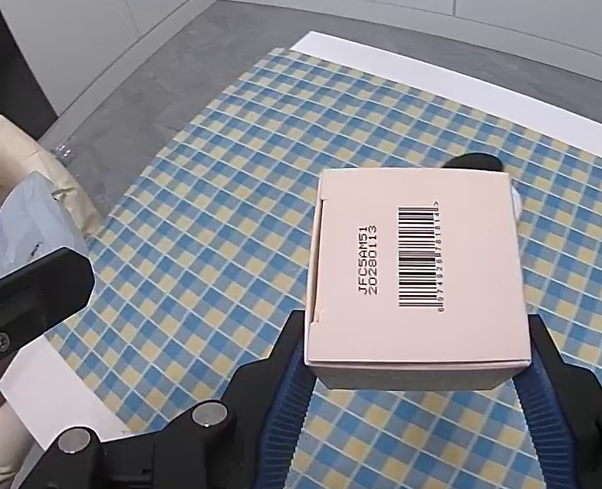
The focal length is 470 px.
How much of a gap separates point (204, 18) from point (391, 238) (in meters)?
1.65

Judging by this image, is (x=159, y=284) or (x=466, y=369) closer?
(x=466, y=369)

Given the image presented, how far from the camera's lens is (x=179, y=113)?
1.24 m

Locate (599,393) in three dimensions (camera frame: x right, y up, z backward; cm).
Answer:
(5.8, -3.2, -7.8)

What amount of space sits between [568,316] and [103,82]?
1.43 metres

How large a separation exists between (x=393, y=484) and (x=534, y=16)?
3.826 feet

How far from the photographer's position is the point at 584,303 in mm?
311

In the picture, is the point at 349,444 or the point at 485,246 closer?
the point at 485,246

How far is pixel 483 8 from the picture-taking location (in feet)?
3.51

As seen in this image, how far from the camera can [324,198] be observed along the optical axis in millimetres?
117

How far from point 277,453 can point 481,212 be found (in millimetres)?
72

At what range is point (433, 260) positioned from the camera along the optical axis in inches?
4.10

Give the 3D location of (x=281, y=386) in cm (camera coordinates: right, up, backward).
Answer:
(-0.5, -2.9, -9.4)

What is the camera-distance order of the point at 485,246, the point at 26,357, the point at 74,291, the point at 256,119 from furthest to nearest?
the point at 256,119 → the point at 26,357 → the point at 74,291 → the point at 485,246

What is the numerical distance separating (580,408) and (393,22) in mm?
1396

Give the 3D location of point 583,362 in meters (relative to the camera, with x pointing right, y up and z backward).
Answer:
(0.198, -0.091, -0.288)

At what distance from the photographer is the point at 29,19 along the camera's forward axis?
1.01 metres

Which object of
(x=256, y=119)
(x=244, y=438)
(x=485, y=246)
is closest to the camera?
(x=244, y=438)

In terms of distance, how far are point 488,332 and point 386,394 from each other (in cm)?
23.3

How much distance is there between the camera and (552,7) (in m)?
0.95

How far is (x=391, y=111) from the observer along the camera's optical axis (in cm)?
45.4

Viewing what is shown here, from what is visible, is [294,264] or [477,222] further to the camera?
[294,264]

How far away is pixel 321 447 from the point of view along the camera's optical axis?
0.990ft
